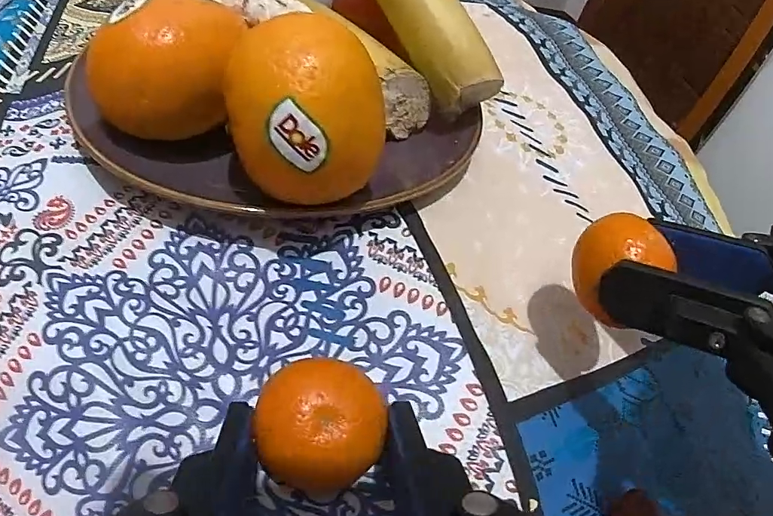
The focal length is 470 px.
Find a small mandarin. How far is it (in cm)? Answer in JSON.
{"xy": [320, 427], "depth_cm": 10.2}
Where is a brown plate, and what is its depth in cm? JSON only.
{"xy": [202, 174], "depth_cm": 16.3}
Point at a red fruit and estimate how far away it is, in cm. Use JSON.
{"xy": [364, 12], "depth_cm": 19.1}
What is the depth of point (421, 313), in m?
0.150
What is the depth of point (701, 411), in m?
0.155
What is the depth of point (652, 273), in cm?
10.2
